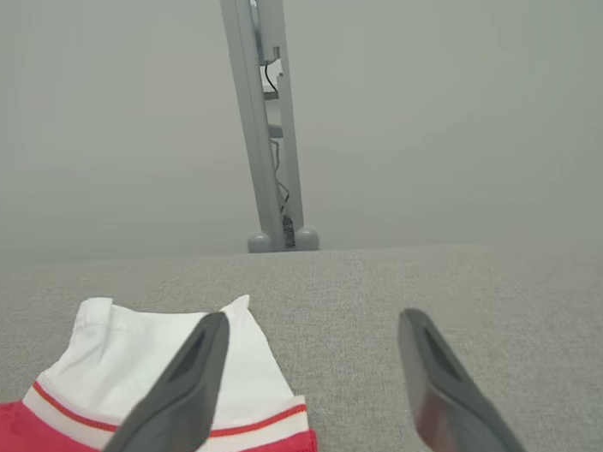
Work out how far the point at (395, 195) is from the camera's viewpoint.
634 millimetres
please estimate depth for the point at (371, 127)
595 millimetres
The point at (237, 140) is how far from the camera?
607 millimetres
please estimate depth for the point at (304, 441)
173 millimetres
